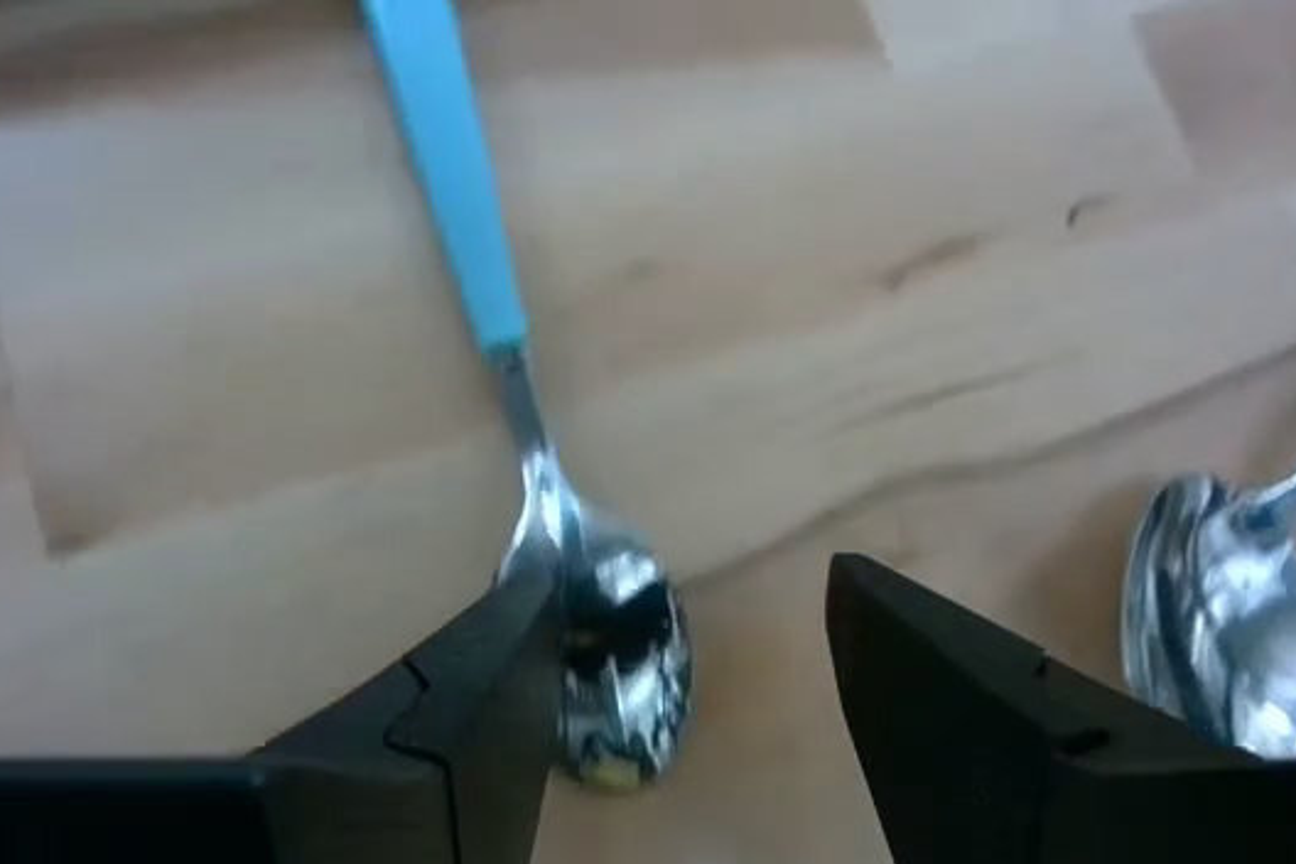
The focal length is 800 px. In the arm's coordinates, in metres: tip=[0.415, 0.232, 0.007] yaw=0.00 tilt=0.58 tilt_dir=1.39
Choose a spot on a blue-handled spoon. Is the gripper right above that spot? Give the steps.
Blue-handled spoon: at (528, 420)
Going straight down, the gripper lands at: (681, 592)
Gap right in the image ~ -0.024 m
Gap up in the image ~ 0.027 m
Image right, in the arm's axes = (cos(yaw), sin(yaw)) = (cos(0.00), sin(0.00)) = (1.000, 0.000)
Image up, in the arm's axes = (-sin(yaw), cos(yaw)) = (0.000, 1.000)
Move = gap right * image right + gap up * image up = -0.024 * (1.000, 0.000) + 0.027 * (0.000, 1.000) = (-0.024, 0.027) m
Target = tip + move = (0.415, 0.232) + (-0.024, 0.027) = (0.391, 0.259) m
Length of the move = sqrt((-0.024)**2 + 0.027**2) = 0.036 m
Lined up (within 0.02 m)? 0.036 >= 0.02, so no
